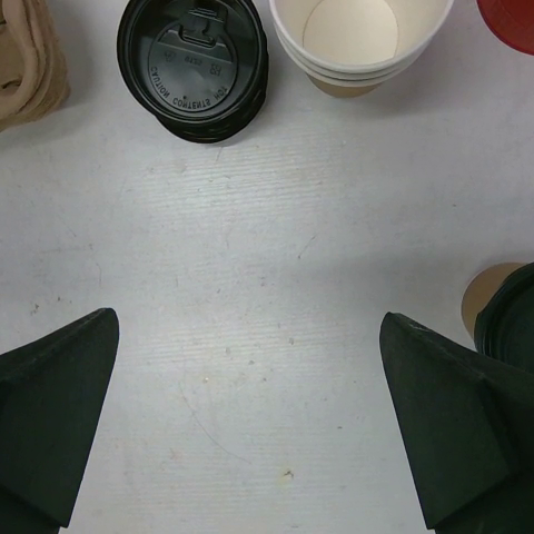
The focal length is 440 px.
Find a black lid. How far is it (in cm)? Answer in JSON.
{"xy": [193, 56], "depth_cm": 27.7}
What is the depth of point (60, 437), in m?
0.10
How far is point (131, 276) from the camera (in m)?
0.37
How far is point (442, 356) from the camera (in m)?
0.10
